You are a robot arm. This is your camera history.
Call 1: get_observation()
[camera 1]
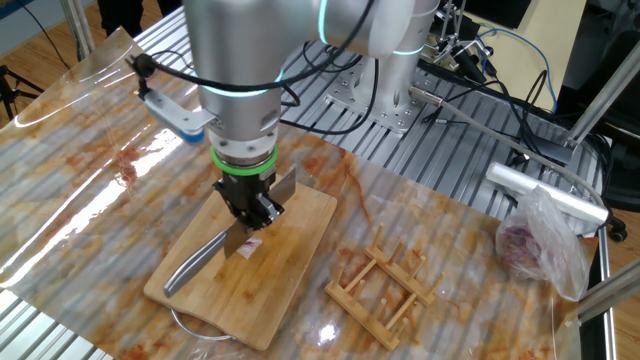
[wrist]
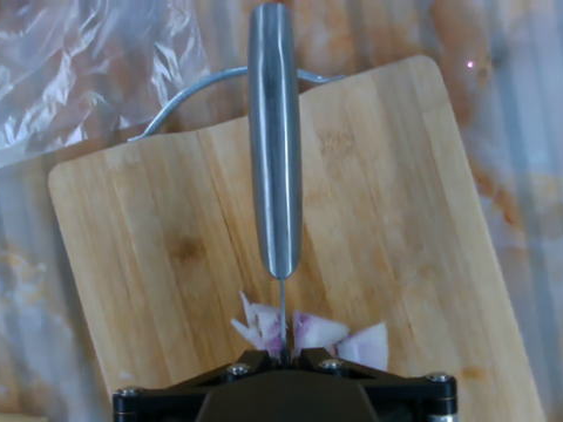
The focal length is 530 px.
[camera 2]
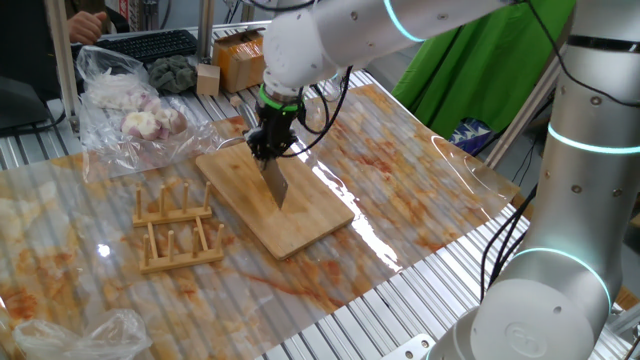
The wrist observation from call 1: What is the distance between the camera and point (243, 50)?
13 in.

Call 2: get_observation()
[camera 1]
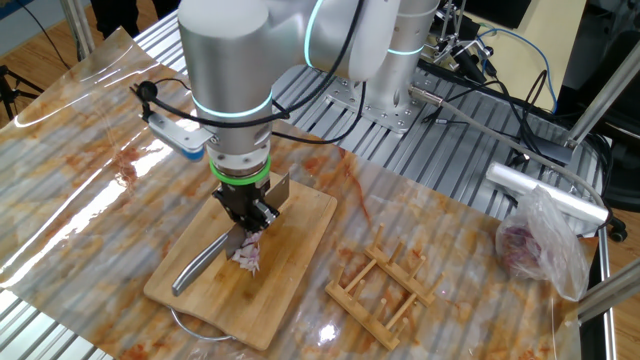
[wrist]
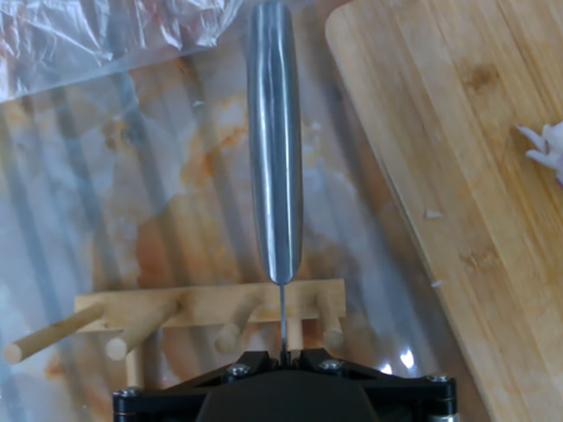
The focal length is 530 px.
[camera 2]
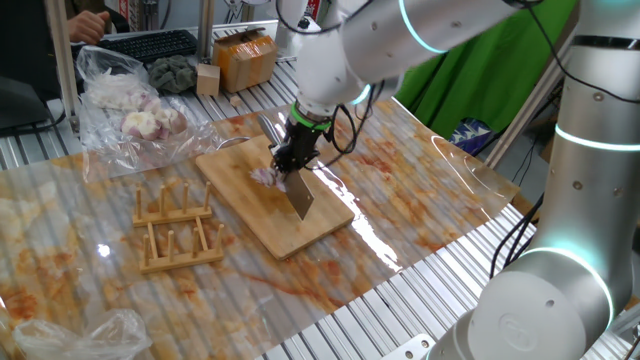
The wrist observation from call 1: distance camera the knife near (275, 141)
6 in.

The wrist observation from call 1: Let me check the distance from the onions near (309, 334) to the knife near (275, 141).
6 in.

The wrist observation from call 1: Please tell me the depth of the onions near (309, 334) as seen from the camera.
11 in.

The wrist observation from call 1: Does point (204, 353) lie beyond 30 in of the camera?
No.

